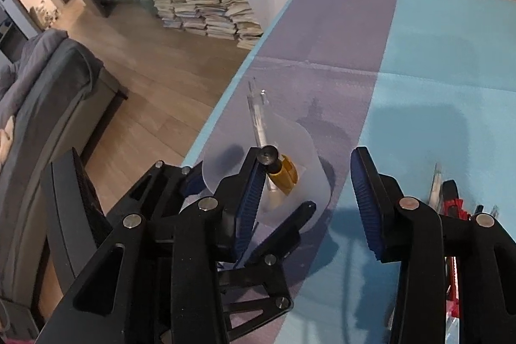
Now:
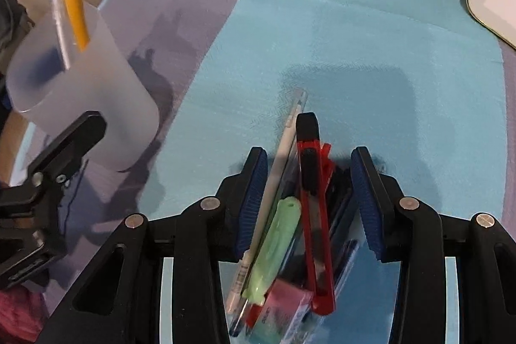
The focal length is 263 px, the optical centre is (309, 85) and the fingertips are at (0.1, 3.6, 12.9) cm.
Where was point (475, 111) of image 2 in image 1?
out of view
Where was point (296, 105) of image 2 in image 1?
[438, 174]
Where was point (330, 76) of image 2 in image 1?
[452, 149]
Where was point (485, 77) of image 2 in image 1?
out of view
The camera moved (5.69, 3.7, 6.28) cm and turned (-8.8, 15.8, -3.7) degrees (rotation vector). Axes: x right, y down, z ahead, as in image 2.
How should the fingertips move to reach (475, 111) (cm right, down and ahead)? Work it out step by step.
In image 1: out of view, so can't triangulate
Depth ≈ 17.7 cm
Right of the camera ≈ 13.1 cm
Down from the camera ≈ 2.0 cm
From the fingertips = (right, down, depth) − fingertips = (13.1, 2.0, 17.7) − (0.1, 3.6, 12.9) = (13.0, -1.6, 4.8) cm
Between the fingers? no
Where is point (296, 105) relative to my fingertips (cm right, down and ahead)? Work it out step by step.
In image 1: (438, 174)
Lens distortion: too large to triangulate
Depth ≈ 17.4 cm
Right of the camera = (x − centre x) × depth / focal length = (296 − 309) × 17.4 / 263 = -0.9 cm
Down from the camera = (y − centre y) × depth / focal length = (105 − 85) × 17.4 / 263 = 1.3 cm
From the fingertips = (right, down, depth) − fingertips = (-0.9, 1.3, 17.4) − (0.1, 3.6, 12.9) = (-1.0, -2.3, 4.5) cm
Between the fingers? no
